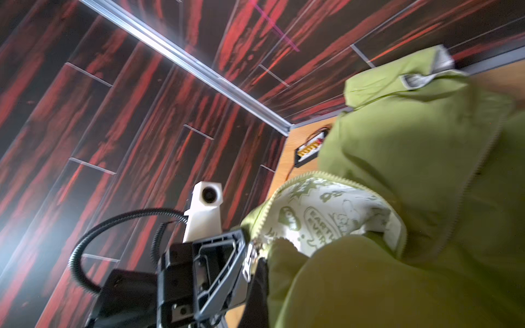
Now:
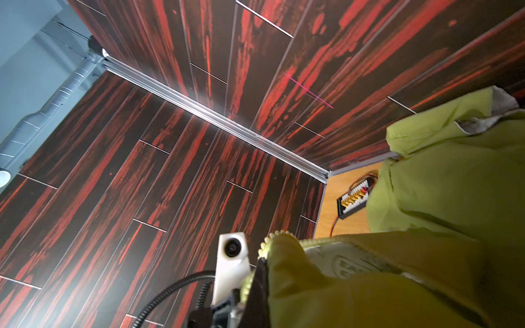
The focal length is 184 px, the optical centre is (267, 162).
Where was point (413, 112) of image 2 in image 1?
[371, 66]
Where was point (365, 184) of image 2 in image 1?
[320, 136]
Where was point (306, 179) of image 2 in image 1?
[269, 131]
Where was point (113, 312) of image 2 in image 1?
[58, 251]
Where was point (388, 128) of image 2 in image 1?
[347, 81]
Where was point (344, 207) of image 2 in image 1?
[300, 157]
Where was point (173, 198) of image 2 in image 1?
[120, 138]
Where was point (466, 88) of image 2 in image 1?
[418, 44]
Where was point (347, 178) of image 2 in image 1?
[306, 131]
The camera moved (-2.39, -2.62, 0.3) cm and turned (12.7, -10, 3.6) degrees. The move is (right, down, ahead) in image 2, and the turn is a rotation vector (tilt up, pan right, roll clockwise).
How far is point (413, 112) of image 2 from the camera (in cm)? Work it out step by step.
Match in image 1: (371, 66)
Lens distortion: small, but non-square pixels can throw off triangulation
Depth ≈ 39.2 cm
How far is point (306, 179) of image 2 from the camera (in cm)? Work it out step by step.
Match in image 1: (269, 131)
Lens distortion: small
Without the rotation = (269, 131) rotated by (-12.7, 10, -3.6) degrees = (301, 171)
Shift in y = 171 - 179 = -8 px, too small to triangulate
Depth ≈ 82.5 cm
